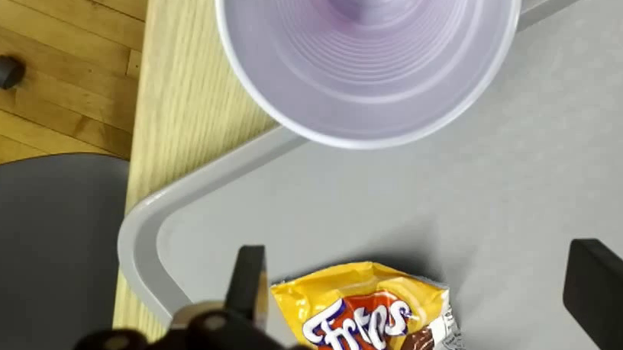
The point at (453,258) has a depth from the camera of 34 cm.
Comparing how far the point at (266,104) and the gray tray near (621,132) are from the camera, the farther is the gray tray near (621,132).
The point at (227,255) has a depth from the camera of 36 cm.
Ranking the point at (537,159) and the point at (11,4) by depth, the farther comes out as the point at (11,4).
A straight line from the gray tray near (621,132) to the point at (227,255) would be 24 cm long.
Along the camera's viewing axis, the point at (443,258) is 34 cm out.
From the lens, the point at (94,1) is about 105 cm away.
